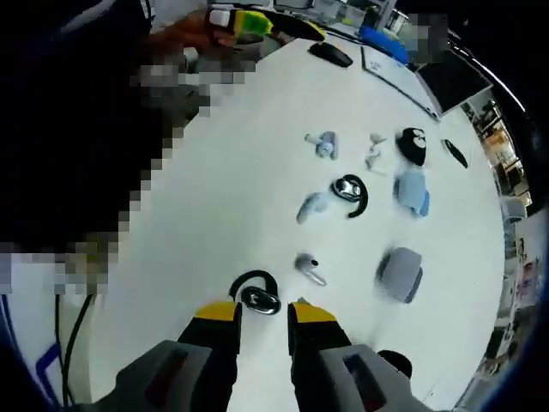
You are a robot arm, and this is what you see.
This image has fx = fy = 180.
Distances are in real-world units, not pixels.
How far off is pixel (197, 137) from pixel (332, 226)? 0.173 m
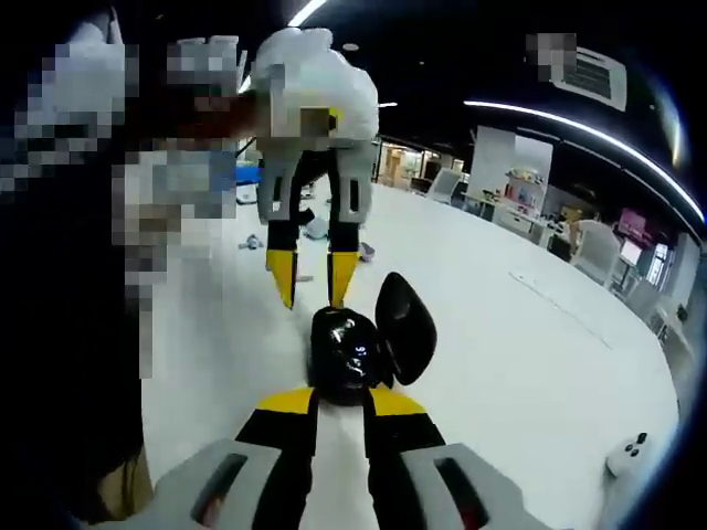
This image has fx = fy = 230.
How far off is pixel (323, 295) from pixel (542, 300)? 0.397 m
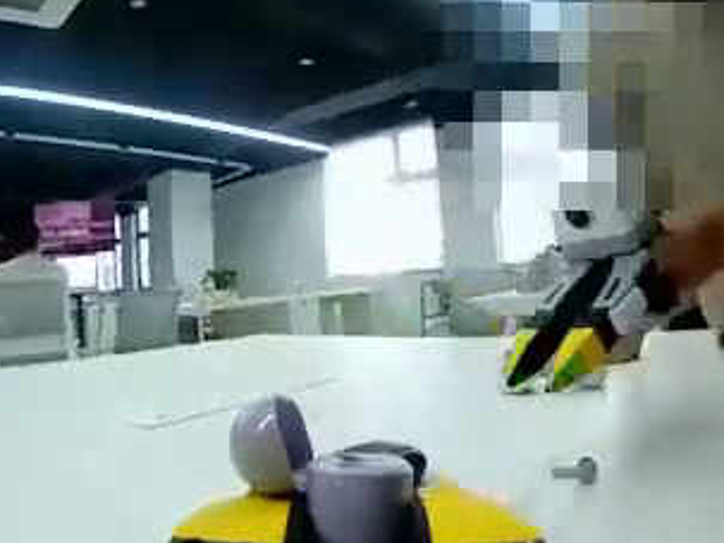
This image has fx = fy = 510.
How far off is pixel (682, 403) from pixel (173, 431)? 0.518 m
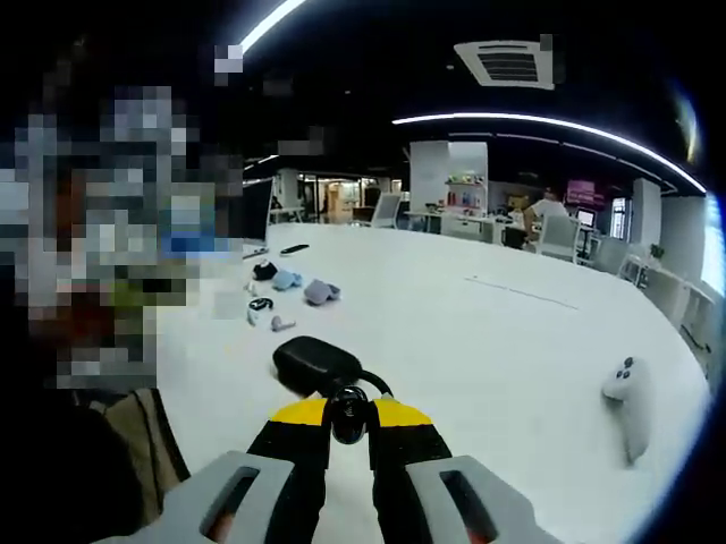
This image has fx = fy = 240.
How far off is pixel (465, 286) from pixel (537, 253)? 2.134 m
